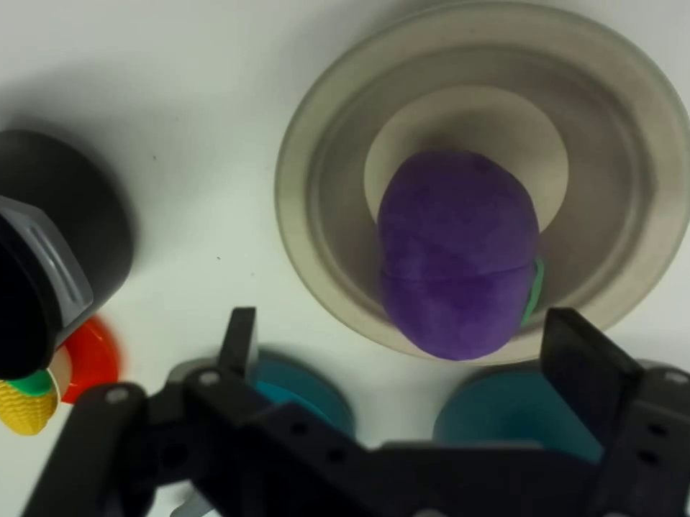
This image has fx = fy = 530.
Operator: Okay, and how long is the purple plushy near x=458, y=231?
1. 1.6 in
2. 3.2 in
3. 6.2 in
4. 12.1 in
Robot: 2
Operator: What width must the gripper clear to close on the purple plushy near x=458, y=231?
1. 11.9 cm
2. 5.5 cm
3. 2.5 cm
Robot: 2
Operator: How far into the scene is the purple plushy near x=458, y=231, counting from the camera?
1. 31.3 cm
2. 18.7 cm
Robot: 2
